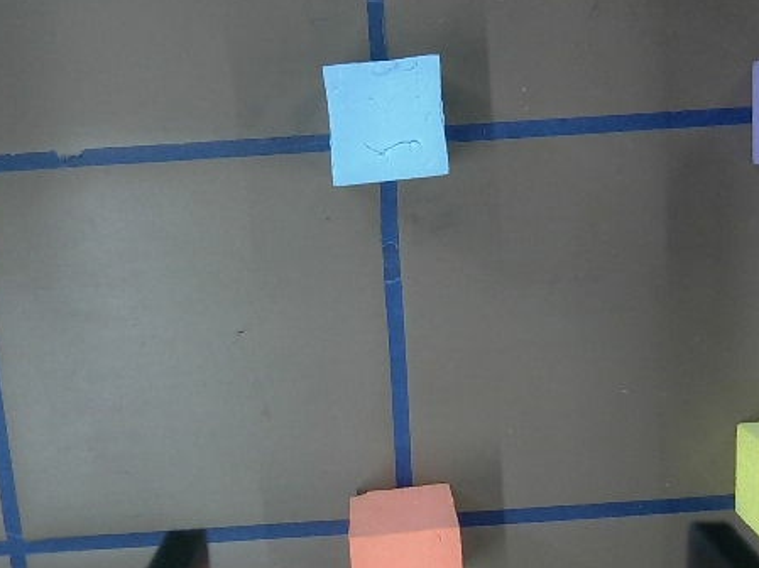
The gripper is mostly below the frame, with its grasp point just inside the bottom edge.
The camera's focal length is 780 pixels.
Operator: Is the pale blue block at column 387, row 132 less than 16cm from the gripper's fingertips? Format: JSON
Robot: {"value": false}
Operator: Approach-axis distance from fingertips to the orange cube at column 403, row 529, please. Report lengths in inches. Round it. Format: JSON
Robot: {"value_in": 10}
